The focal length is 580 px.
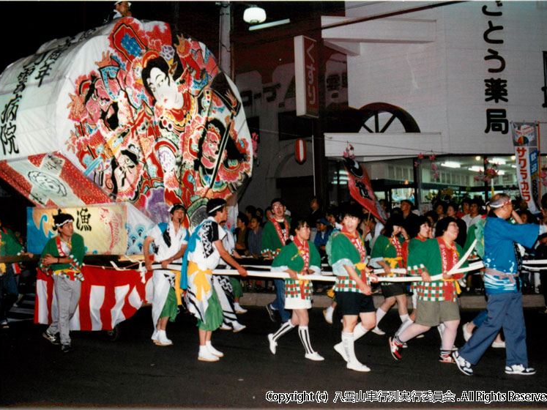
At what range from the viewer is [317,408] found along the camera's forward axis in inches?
183

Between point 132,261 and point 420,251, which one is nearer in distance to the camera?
point 420,251

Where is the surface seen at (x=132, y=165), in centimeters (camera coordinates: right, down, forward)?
(-189, -53, 779)

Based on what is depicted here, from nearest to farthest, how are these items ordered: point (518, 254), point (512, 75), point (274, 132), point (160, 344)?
point (518, 254) < point (160, 344) < point (512, 75) < point (274, 132)

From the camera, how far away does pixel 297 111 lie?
15625mm

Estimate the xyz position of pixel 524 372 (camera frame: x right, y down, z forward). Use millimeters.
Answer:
(2321, 1546, 5362)

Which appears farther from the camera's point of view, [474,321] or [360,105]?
[360,105]

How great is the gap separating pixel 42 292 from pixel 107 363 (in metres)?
2.10

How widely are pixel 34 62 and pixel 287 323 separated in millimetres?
4890

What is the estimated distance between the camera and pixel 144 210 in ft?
26.0

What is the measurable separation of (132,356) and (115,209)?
1942 millimetres

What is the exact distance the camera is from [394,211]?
11.1 m

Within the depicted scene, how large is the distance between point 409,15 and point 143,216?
12.1 m

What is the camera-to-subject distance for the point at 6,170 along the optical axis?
25.4 feet

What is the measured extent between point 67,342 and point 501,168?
548 inches

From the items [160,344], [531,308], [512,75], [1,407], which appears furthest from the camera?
[512,75]

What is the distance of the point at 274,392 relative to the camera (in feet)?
16.5

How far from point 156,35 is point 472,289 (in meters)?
7.16

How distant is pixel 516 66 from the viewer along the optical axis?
1675cm

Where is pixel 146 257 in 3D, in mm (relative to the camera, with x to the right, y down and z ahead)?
(-1594, 659, 7306)

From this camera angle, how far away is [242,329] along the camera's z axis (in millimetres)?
8375

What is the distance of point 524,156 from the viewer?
41.3 ft

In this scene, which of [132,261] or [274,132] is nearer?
[132,261]
